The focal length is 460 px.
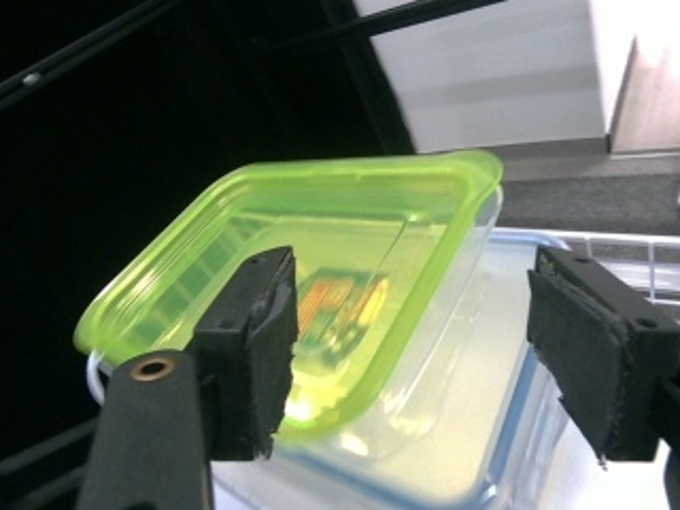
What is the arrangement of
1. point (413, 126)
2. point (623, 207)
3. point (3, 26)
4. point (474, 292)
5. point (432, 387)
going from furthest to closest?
1. point (413, 126)
2. point (623, 207)
3. point (3, 26)
4. point (474, 292)
5. point (432, 387)

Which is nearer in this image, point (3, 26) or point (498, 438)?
point (498, 438)

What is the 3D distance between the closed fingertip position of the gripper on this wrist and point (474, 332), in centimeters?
7.0

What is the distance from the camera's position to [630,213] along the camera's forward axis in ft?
4.449

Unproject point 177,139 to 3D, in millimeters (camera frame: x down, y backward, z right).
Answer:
(-316, -1292, -440)

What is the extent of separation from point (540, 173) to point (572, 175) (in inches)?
4.59

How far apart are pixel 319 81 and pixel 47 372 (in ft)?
3.838

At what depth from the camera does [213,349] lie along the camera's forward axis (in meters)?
0.073

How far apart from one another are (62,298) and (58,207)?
210 mm

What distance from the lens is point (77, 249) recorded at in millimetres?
1124

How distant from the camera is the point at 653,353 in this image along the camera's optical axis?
0.066 metres

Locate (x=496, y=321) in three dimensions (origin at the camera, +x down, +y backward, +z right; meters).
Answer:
(0.025, -0.169, 0.059)

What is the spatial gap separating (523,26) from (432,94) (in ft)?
1.435

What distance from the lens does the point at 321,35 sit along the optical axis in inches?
48.14

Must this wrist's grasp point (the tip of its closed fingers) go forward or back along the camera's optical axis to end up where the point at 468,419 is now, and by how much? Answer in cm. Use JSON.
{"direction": "forward", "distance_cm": 3.5}

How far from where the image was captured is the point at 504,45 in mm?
1539

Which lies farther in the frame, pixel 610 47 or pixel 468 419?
pixel 610 47

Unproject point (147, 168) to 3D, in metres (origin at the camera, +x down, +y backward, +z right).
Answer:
(-0.224, -1.236, -0.496)

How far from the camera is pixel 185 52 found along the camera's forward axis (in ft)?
4.173

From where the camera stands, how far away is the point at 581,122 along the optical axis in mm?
1594

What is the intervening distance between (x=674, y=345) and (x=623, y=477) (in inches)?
5.56

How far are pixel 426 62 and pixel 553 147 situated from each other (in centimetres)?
58.3

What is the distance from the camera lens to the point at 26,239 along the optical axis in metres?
1.046

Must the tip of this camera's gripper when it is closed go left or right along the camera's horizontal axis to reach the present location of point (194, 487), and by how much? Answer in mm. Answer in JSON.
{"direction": "left", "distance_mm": 33}

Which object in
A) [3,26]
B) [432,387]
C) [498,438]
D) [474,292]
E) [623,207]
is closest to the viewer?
[498,438]

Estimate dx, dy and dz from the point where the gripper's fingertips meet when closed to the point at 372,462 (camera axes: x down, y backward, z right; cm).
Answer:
(5.9, -3.9, -0.6)

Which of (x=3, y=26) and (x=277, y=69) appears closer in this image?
(x=3, y=26)
